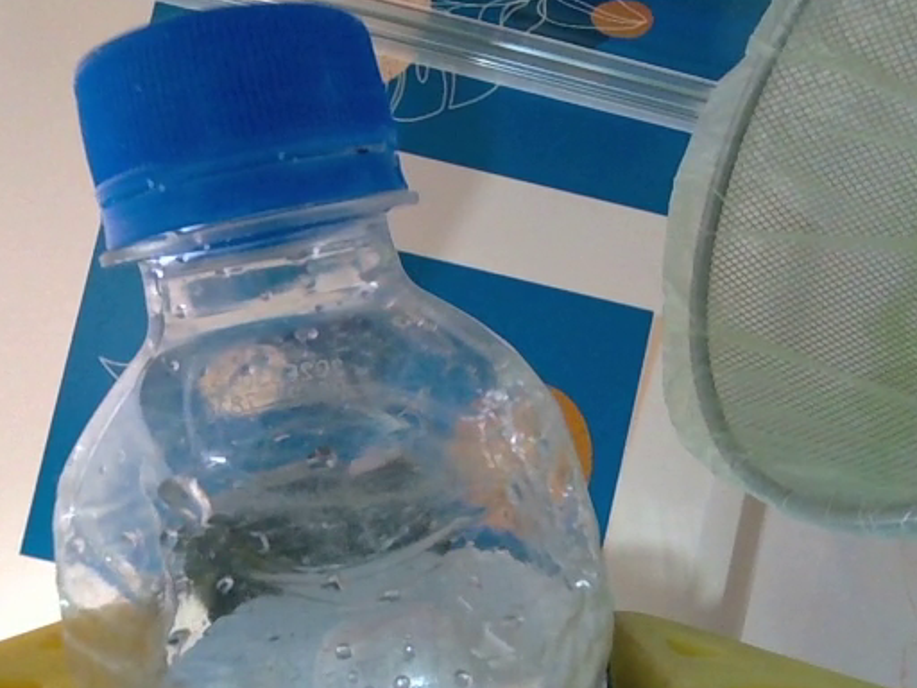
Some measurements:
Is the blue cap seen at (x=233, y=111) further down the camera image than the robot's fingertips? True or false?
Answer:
false
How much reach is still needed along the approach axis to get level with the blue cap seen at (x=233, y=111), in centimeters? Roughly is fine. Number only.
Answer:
1
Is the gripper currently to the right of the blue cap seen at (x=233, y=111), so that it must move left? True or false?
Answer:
true
